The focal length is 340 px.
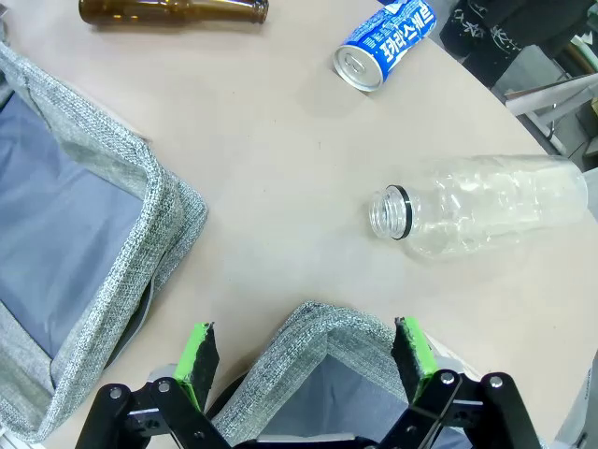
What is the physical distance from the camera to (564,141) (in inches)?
57.41

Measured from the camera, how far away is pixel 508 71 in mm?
1402

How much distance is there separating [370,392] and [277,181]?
191mm

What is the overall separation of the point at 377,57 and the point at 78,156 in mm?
256

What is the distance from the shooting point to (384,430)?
0.249m

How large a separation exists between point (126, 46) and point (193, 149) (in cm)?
14.7

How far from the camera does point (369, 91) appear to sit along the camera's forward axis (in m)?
0.294

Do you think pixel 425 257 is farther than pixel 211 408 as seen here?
Yes

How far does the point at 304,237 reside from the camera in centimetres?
27.2

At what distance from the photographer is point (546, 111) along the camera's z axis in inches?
54.21

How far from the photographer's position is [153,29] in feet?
0.924

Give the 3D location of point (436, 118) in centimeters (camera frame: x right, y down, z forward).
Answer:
(14.0, -11.4, 31.1)

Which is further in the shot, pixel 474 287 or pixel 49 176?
pixel 474 287

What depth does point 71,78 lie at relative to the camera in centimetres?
26.1

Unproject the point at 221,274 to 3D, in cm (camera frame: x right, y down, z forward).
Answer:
(-6.1, 3.4, 25.7)

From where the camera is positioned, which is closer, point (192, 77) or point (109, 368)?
point (109, 368)

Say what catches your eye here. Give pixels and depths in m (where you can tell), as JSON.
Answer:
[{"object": "clear uncapped bottle", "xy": [476, 206]}, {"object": "blue can", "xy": [385, 42], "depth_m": 0.262}]

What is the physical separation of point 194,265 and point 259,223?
0.202 feet
